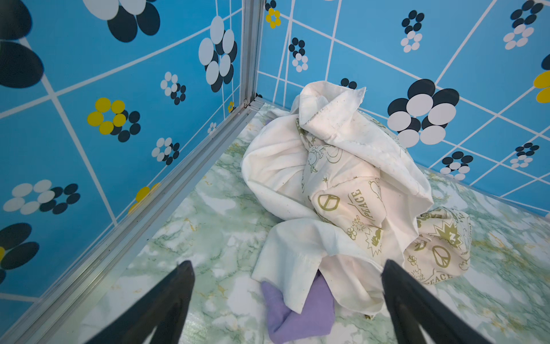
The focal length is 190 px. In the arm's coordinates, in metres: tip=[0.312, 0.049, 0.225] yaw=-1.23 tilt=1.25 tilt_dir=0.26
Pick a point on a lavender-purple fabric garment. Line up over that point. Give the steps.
Lavender-purple fabric garment: pixel (289, 325)
Spot straight below the gripper: (248, 327)
Gap right in the image ≈ 0.044 m
Gap up in the image ≈ -0.001 m
Image right, in the arm's axes = (cos(yaw), sin(yaw)) = (cos(-1.23), sin(-1.23)) = (0.334, -0.942)
Image up, in the arm's axes = (-sin(yaw), cos(yaw)) = (0.942, 0.334)
Move = gap right × image right + gap up × image up = 0.044 × (0.334, -0.942) + (-0.001) × (0.942, 0.334) = (0.014, -0.042) m
Goal = tip + move = (0.312, 0.049) + (0.014, -0.042) = (0.326, 0.007) m
Distance to move = √(0.014² + (-0.042)²) = 0.044 m
Lined up before moving (within 0.02 m)? 0.044 ≥ 0.02, so no
